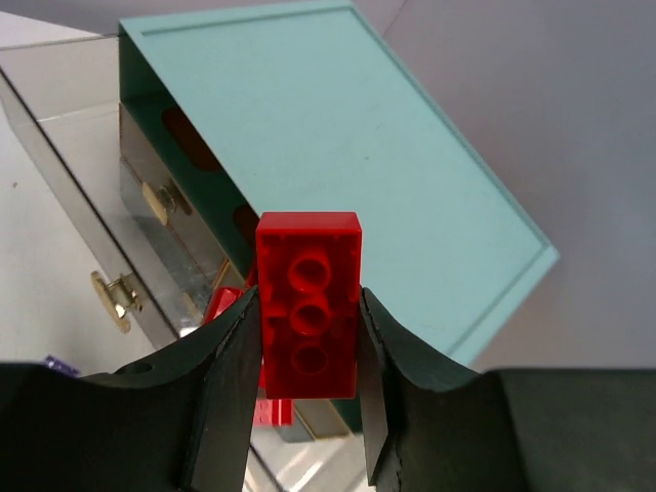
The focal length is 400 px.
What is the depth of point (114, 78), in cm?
31.9
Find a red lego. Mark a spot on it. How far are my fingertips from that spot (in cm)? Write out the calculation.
Where the fingertips would meet: at (311, 296), depth ≈ 14.9 cm
Red lego: at (308, 328), depth ≈ 13.0 cm
Forward = object depth - fingertip depth = 13.0 - 14.9 = -1.9 cm
Right of the fingertips ≈ 0.0 cm
Down from the fingertips ≈ 0.8 cm
Distance = sqrt(forward^2 + right^2 + down^2) = sqrt((-1.9)^2 + 0.0^2 + 0.8^2) = 2.1 cm
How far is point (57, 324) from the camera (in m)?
0.380
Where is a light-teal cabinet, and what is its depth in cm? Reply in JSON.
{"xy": [338, 133], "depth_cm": 31.1}
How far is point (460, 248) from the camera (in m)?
0.314
